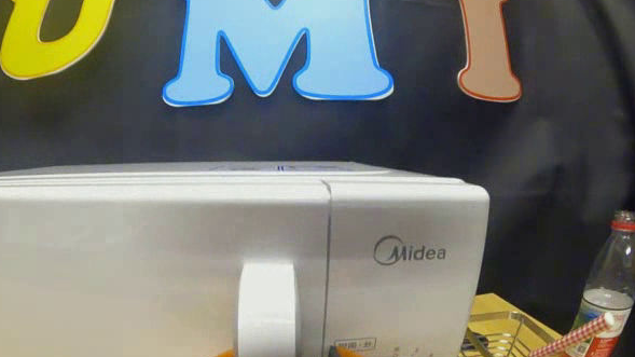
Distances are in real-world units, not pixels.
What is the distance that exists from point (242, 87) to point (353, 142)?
18.4 centimetres

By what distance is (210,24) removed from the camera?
1.581 ft

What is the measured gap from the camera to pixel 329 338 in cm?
13.9

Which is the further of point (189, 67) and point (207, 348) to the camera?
point (189, 67)

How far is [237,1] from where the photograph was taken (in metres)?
0.484

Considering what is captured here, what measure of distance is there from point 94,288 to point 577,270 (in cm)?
75.1

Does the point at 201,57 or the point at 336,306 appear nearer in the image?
the point at 336,306

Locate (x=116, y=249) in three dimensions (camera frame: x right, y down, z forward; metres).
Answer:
(-0.084, 0.033, 0.129)

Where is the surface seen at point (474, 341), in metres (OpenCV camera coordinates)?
(0.139, 0.154, 0.250)

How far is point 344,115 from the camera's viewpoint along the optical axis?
0.502m

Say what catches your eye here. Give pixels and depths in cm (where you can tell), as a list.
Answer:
- plastic bottle [603,302]
- white microwave [73,297]: 12.5 cm
- striped stick [564,340]: 20.4 cm

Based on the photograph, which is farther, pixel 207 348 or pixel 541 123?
pixel 541 123

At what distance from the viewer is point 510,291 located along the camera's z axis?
0.557m

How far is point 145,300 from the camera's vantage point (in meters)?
0.130

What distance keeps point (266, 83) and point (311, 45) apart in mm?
94

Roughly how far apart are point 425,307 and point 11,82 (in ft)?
2.446

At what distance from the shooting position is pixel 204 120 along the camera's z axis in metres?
0.488

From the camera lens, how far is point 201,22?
48.1 cm
